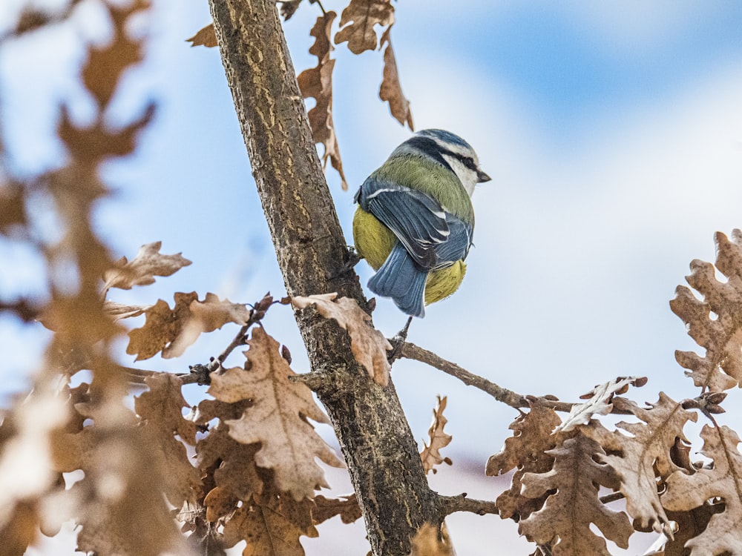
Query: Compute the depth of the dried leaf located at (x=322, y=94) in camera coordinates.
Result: approx. 589 millimetres
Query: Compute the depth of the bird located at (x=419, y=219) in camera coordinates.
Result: approx. 644 millimetres
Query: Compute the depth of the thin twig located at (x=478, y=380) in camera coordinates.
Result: approx. 498 millimetres
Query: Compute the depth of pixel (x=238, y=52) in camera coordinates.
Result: approx. 504 millimetres
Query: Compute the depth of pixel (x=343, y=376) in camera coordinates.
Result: approx. 465 millimetres
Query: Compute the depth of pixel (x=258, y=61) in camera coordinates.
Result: approx. 504 millimetres
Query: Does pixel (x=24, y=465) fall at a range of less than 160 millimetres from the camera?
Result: no
